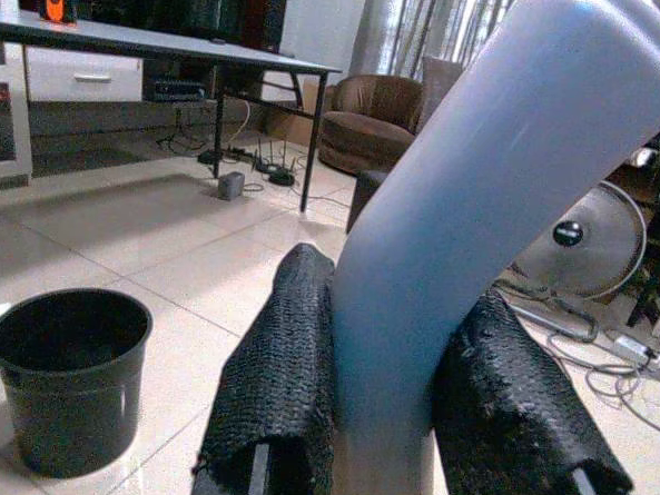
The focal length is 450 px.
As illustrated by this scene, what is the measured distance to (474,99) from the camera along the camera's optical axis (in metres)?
0.06

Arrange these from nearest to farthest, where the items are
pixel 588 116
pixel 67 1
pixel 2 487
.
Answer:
1. pixel 588 116
2. pixel 2 487
3. pixel 67 1

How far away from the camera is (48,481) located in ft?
2.42

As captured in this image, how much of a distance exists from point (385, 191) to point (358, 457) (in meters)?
0.05

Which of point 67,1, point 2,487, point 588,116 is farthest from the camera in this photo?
point 67,1

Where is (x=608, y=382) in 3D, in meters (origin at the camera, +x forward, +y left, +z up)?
(1.238, -0.760, -0.368)

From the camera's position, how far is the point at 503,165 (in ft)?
0.20

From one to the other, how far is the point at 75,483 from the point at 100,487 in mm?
41

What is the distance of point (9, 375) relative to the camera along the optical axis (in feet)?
2.16

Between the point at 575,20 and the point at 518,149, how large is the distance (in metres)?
0.02

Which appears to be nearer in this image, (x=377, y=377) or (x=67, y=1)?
(x=377, y=377)

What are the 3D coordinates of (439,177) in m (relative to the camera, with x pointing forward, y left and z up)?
(0.064, -0.015, 0.010)

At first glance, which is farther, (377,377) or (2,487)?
(2,487)

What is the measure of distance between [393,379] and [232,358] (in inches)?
0.99

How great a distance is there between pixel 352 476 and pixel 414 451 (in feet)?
0.04

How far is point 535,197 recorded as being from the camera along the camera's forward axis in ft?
0.20

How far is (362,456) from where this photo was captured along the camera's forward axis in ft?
0.26

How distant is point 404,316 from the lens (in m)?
0.07

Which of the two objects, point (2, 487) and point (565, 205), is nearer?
point (565, 205)

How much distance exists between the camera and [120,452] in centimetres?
78.3

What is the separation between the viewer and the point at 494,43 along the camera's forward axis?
0.210ft

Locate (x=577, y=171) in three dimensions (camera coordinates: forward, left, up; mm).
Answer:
(62, -34, 10)
